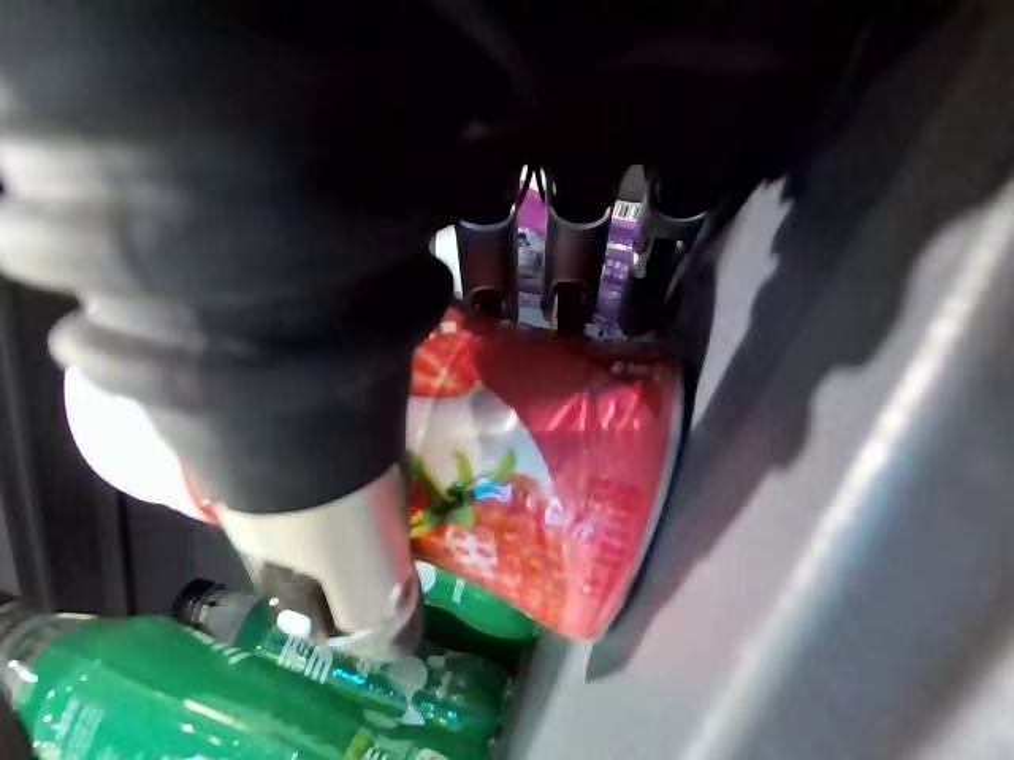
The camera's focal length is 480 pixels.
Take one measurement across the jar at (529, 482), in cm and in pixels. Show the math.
Physical size ≈ 5.4 cm
Endpoints: (506, 599), (559, 337)
Size in pixels = √((559 − 506)² + (599 − 337)²) = 267 px
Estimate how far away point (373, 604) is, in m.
0.083
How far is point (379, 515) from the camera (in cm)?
7.6
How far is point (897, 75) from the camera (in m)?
0.050
